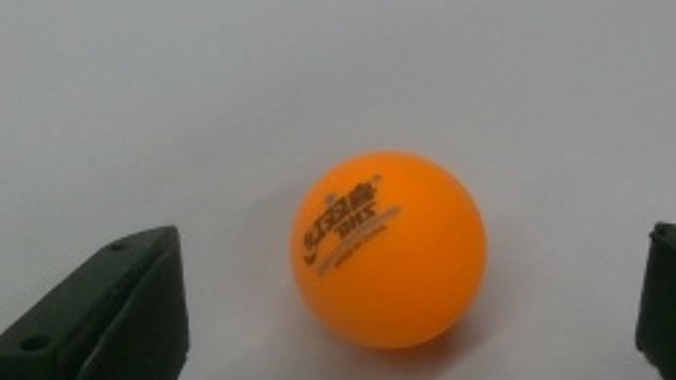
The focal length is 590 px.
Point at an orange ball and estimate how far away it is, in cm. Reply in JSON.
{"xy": [389, 235], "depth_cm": 10.5}
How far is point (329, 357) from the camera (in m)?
0.132
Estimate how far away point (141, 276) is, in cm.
8.3
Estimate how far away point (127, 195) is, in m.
0.152
